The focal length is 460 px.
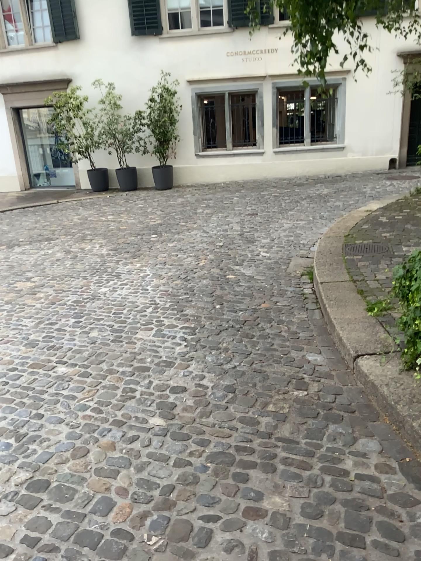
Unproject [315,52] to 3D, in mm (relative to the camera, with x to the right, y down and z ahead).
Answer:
(530, -1107, 2318)

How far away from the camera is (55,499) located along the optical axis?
6.57ft

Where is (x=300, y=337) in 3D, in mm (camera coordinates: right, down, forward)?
(649, 452, 3322)

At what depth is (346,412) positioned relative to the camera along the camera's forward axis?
2418 millimetres

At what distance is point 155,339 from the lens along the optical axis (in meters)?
3.48

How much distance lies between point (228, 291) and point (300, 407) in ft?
6.54

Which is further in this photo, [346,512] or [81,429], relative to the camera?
[81,429]

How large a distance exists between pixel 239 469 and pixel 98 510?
620 mm

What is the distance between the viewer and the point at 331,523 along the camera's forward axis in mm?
1757

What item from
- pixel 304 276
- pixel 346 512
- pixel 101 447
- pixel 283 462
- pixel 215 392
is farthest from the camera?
pixel 304 276

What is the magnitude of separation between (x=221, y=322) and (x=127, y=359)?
85 centimetres

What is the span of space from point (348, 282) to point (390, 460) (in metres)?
2.12

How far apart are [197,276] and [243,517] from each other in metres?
3.21

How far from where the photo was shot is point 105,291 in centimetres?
464

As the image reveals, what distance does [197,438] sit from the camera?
232 cm

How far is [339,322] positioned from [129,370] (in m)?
1.50

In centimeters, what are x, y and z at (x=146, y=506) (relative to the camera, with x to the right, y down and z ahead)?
(-26, 96, 192)

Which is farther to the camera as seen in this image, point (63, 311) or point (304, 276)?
point (304, 276)

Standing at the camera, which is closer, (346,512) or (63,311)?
(346,512)

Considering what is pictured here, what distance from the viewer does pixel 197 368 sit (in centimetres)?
302

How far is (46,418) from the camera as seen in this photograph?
8.50 ft

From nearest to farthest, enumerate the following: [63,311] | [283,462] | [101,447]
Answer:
[283,462] < [101,447] < [63,311]

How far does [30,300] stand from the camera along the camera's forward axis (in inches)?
180
